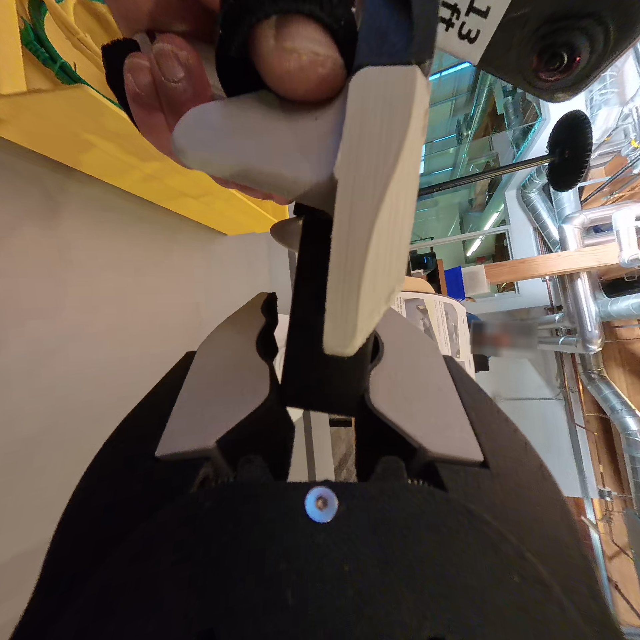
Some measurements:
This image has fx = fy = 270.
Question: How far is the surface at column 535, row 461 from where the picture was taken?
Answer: about 2.4 inches

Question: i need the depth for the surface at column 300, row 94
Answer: about 2.4 inches

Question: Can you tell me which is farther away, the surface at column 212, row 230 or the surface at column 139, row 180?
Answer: the surface at column 212, row 230

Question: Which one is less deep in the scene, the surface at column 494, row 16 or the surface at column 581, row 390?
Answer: the surface at column 494, row 16

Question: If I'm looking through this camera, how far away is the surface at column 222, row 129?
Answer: about 2.5 inches

